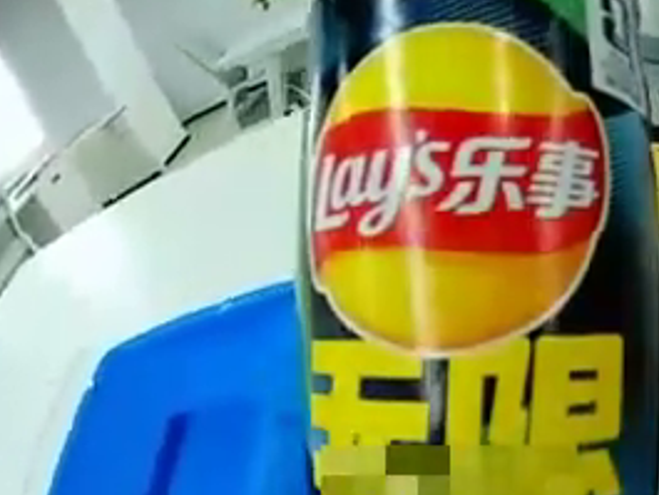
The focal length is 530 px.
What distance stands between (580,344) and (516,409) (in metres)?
0.012

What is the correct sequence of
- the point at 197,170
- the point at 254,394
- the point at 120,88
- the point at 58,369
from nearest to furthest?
the point at 254,394
the point at 58,369
the point at 197,170
the point at 120,88

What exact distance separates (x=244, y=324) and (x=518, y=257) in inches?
9.67

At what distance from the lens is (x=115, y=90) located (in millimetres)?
3730

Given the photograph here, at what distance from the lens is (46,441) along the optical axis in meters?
0.449

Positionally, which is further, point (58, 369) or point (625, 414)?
point (58, 369)

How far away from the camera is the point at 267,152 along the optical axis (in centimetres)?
71.8

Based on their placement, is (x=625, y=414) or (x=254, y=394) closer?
(x=625, y=414)

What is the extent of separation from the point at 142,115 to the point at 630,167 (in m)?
4.324

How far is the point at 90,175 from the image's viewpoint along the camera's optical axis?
126.36 inches

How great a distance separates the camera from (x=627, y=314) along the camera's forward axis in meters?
0.064

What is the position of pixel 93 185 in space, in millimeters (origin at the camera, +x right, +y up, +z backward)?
(-1569, 465, -3196)

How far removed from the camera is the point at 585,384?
0.062m

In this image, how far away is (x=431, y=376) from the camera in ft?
0.216

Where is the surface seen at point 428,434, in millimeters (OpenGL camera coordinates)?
(13, -24, -65)

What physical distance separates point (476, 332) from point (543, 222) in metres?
0.017

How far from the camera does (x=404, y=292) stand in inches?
2.69
